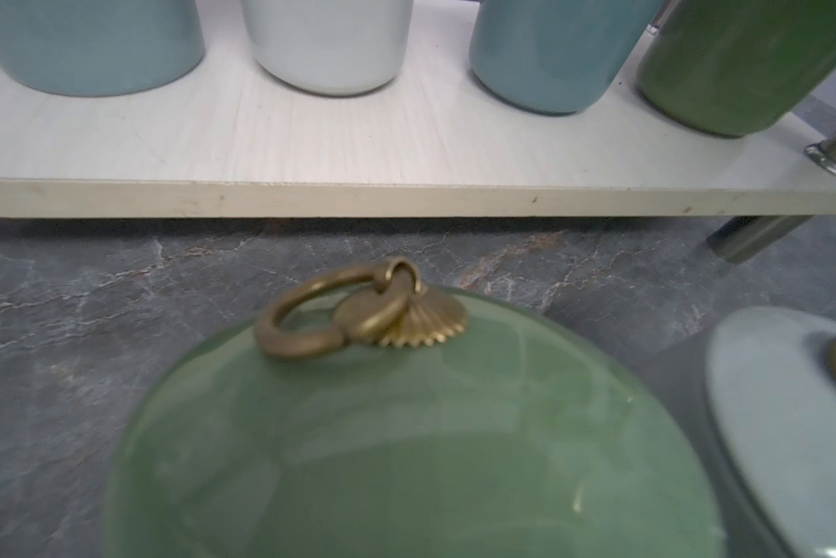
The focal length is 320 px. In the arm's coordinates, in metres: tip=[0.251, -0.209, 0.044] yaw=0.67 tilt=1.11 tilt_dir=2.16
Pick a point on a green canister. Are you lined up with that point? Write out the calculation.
Green canister: at (740, 55)
Going straight down, the gripper lands at: (373, 480)
Offset right in the image ≈ 0.155 m
Offset up in the image ≈ 0.147 m
Image right, in the arm's axes = (cos(yaw), sin(yaw)) = (cos(0.67), sin(0.67)) = (0.784, 0.621)
Image up, in the arm's axes = (-sin(yaw), cos(yaw)) = (-0.621, 0.784)
Move = offset right * image right + offset up * image up = 0.155 * (0.784, 0.621) + 0.147 * (-0.621, 0.784) = (0.030, 0.212) m
Goal = tip + move = (0.251, -0.209) + (0.030, 0.212) = (0.281, 0.003) m
Distance to move = sqrt(0.030^2 + 0.212^2) = 0.214 m
Lined up (within 0.02 m)? 0.214 >= 0.02, so no
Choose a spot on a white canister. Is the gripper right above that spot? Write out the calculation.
White canister: at (329, 43)
Going straight down, the gripper lands at: (373, 480)
Offset right in the image ≈ -0.029 m
Offset up in the image ≈ 0.130 m
Image right, in the arm's axes = (cos(yaw), sin(yaw)) = (cos(0.67), sin(0.67)) = (0.784, 0.621)
Image up, in the arm's axes = (-sin(yaw), cos(yaw)) = (-0.621, 0.784)
Move = offset right * image right + offset up * image up = -0.029 * (0.784, 0.621) + 0.130 * (-0.621, 0.784) = (-0.103, 0.084) m
Goal = tip + move = (0.251, -0.209) + (-0.103, 0.084) = (0.148, -0.125) m
Distance to move = sqrt((-0.103)^2 + 0.084^2) = 0.133 m
Lined up (within 0.02 m)? 0.133 >= 0.02, so no
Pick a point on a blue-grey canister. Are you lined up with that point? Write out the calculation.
Blue-grey canister: at (551, 47)
Going straight down, the gripper lands at: (373, 480)
Offset right in the image ≈ 0.063 m
Offset up in the image ≈ 0.141 m
Image right, in the arm's axes = (cos(yaw), sin(yaw)) = (cos(0.67), sin(0.67)) = (0.784, 0.621)
Image up, in the arm's axes = (-sin(yaw), cos(yaw)) = (-0.621, 0.784)
Move = offset right * image right + offset up * image up = 0.063 * (0.784, 0.621) + 0.141 * (-0.621, 0.784) = (-0.038, 0.150) m
Goal = tip + move = (0.251, -0.209) + (-0.038, 0.150) = (0.213, -0.059) m
Distance to move = sqrt((-0.038)^2 + 0.150^2) = 0.155 m
Lined up (within 0.02 m)? 0.155 >= 0.02, so no
